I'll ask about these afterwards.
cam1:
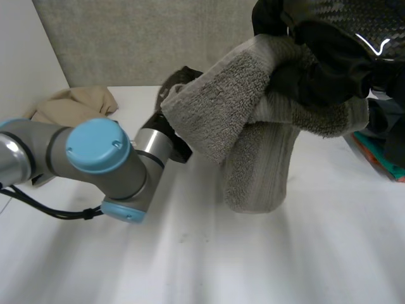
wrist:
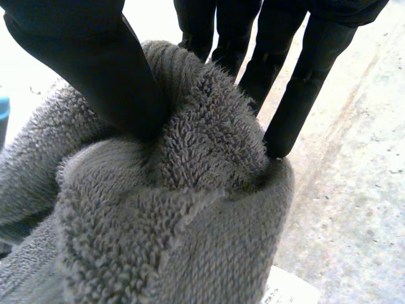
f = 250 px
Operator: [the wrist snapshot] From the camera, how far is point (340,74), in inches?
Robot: 30.0 inches
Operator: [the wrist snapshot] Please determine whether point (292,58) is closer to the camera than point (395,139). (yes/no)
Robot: No
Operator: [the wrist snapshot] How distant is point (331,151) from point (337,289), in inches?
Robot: 14.4 inches
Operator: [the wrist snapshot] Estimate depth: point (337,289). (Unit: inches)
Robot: 25.0 inches
